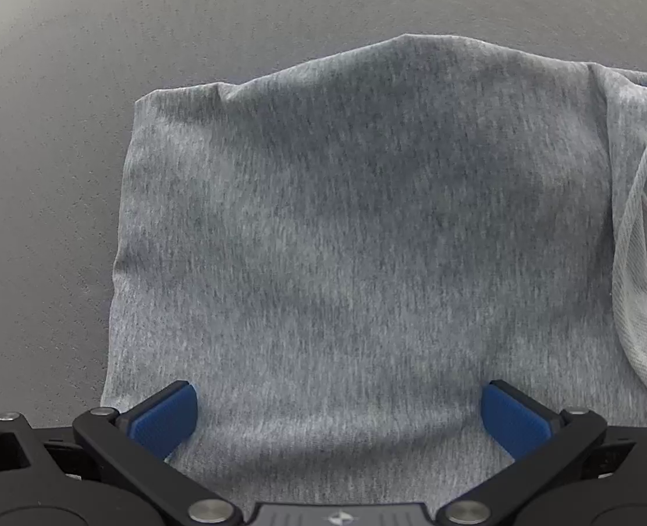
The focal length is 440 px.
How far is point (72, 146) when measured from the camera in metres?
0.222

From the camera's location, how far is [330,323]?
14.8 centimetres

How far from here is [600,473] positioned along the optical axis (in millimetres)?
74

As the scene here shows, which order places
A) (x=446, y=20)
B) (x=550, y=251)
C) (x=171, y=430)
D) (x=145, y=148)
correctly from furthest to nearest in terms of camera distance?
(x=446, y=20) > (x=145, y=148) > (x=550, y=251) > (x=171, y=430)

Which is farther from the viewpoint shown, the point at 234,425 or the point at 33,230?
the point at 33,230

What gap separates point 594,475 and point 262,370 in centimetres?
11.1

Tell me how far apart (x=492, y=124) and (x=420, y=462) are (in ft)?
0.402

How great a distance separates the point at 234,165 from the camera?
0.160m

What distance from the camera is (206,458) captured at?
0.140m

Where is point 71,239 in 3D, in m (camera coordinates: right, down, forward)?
(-0.137, -0.014, 0.205)

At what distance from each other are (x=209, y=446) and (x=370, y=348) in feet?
0.224

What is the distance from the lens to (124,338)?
0.154 metres

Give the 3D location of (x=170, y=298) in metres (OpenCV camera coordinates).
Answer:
(-0.059, 0.013, 0.156)

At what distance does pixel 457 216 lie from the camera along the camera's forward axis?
145 mm

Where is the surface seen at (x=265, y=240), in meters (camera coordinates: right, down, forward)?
(-0.021, -0.008, 0.155)

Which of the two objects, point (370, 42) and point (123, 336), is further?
point (370, 42)

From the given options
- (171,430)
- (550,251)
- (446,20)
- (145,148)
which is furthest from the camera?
(446,20)

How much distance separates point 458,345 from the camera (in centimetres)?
13.8

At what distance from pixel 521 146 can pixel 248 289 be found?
0.113m

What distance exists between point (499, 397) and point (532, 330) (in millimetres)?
32

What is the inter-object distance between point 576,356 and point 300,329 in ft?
0.324

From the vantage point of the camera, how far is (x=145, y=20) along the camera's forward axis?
0.239 metres

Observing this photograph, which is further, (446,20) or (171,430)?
(446,20)
